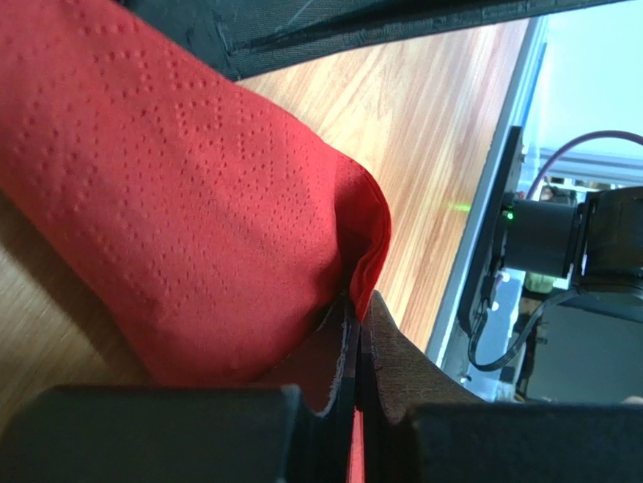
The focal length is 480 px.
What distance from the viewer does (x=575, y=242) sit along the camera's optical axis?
0.361 metres

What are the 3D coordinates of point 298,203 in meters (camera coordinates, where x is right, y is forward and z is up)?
(-0.004, 0.088, 0.007)

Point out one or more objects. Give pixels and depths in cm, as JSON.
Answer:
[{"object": "paper napkin", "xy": [162, 215], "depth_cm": 7.0}]

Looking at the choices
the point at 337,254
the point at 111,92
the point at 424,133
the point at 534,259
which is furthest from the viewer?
the point at 534,259

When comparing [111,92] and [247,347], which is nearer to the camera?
[111,92]

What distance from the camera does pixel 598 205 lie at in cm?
35.5

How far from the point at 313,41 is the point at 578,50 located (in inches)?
25.28

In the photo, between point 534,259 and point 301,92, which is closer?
point 301,92

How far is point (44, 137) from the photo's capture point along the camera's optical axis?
0.185 feet

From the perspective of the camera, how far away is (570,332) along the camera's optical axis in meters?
4.079

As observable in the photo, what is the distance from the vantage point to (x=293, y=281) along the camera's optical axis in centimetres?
9.8

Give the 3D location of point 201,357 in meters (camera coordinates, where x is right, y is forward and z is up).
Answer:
(-0.021, 0.088, -0.021)

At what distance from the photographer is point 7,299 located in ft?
0.219

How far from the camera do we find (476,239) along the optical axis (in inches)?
14.18

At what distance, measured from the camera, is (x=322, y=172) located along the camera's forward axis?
0.304ft

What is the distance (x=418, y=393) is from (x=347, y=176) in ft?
0.166

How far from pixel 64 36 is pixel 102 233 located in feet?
0.079

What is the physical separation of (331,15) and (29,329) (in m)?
0.061
